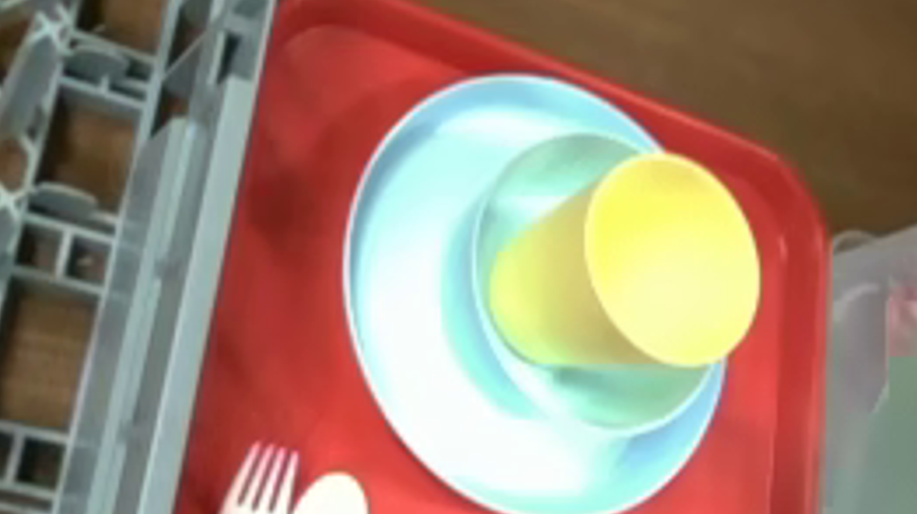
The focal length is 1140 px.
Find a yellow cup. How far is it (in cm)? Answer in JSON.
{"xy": [621, 288], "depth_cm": 38.6}
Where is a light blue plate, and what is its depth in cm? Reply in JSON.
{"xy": [544, 470], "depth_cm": 45.5}
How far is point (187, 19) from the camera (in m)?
0.423
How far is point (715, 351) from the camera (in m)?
0.396
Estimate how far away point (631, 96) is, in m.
0.510
